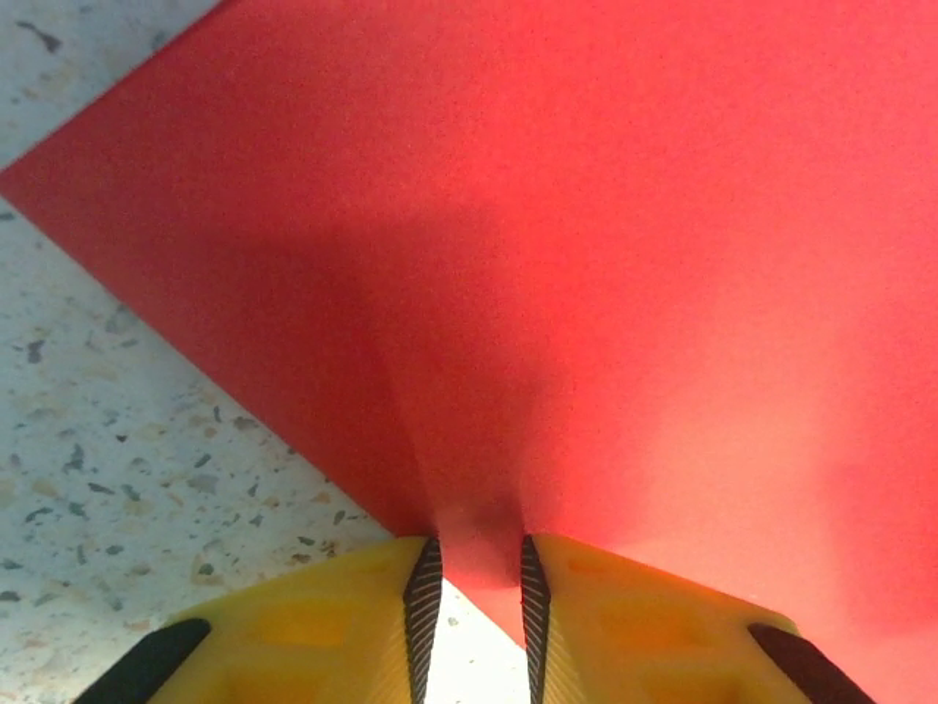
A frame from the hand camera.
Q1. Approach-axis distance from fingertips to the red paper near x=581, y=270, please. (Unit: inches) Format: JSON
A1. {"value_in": 0.3}

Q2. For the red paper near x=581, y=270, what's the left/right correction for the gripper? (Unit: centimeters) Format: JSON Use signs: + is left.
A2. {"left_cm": -1.4}

